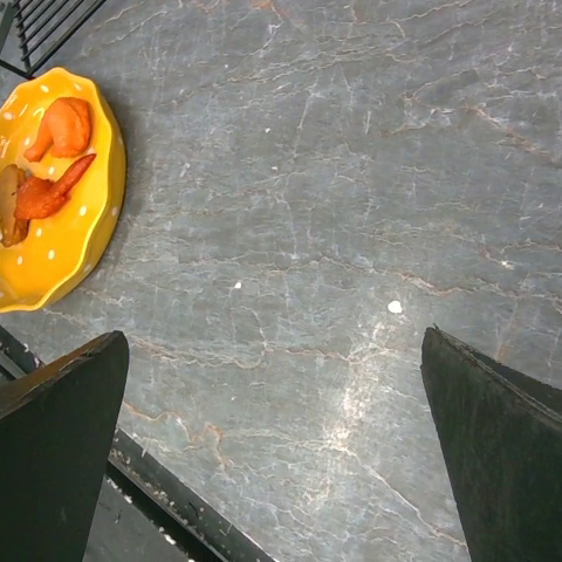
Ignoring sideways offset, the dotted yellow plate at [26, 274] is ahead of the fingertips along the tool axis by 182mm.
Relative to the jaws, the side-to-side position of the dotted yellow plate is 201mm left.
